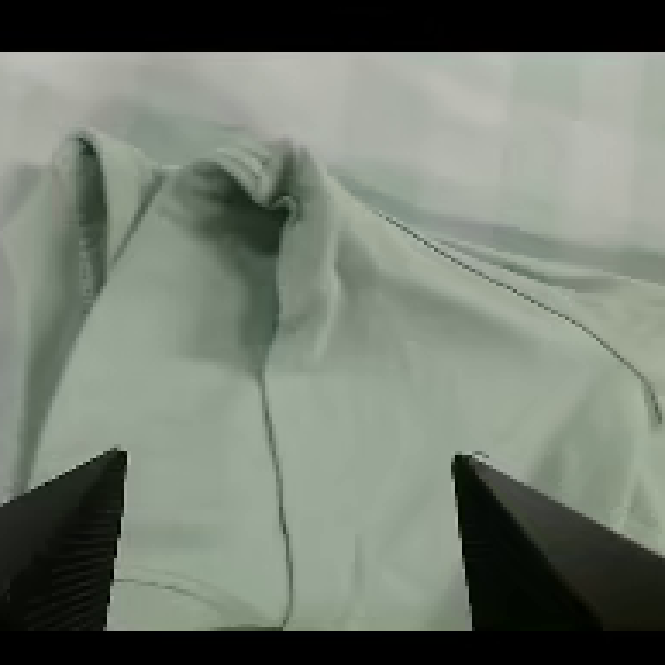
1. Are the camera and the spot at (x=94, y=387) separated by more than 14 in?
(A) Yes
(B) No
B
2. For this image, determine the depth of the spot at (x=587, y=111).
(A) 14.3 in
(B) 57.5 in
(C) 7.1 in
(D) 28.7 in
A
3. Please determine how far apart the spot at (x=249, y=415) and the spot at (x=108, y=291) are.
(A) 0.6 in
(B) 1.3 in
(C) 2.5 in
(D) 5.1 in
C
